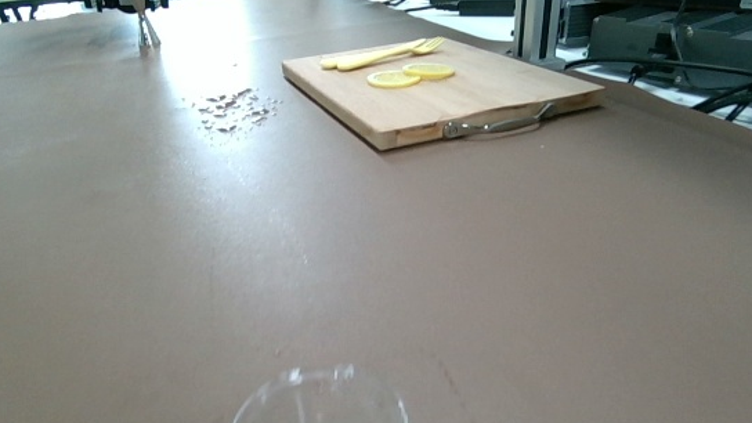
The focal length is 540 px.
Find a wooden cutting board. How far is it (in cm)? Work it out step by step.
Location: (494, 87)
Opposite edges: (322, 105), (574, 78)
Apparent span = √((574 - 322)² + (105 - 78)²) = 253 px
Actual span ≈ 26.0 cm
Depth = focal length × actual span / apparent span = 540 × 26.0 / 253 = 55.5 cm
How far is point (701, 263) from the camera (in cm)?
29.2
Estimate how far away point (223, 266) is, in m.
0.326
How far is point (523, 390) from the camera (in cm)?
22.6
